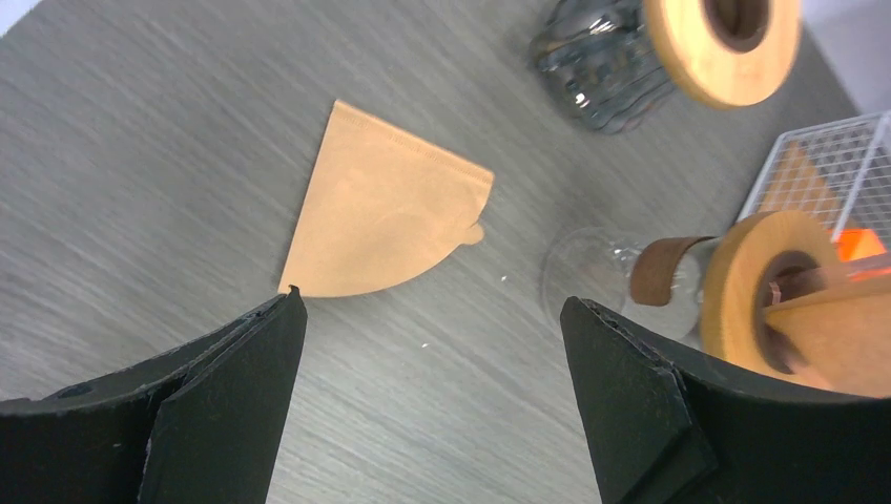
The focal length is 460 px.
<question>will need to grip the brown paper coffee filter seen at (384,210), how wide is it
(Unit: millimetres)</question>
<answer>about 102 millimetres</answer>
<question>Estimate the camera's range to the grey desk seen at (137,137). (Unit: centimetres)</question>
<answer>about 23.4 centimetres</answer>
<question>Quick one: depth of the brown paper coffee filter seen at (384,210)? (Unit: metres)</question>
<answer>about 0.275 metres</answer>
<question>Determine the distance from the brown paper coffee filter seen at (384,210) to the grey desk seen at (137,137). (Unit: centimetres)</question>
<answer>about 13.4 centimetres</answer>
